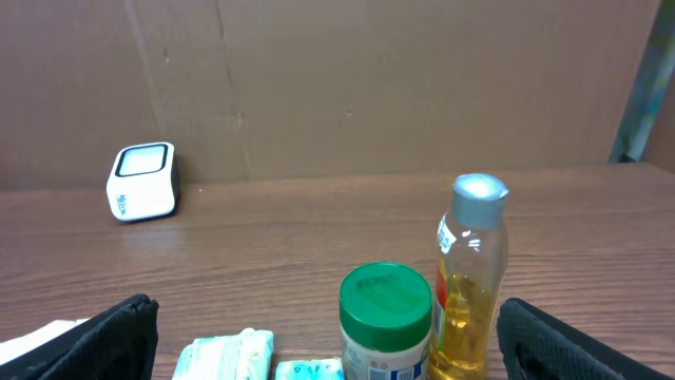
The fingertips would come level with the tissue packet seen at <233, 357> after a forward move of 109 mm.
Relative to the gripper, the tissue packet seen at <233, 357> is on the left.
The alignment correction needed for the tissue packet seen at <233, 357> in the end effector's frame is 77 mm to the left and 153 mm down.
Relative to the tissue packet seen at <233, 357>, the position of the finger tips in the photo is higher.
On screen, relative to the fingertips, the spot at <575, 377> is lower.
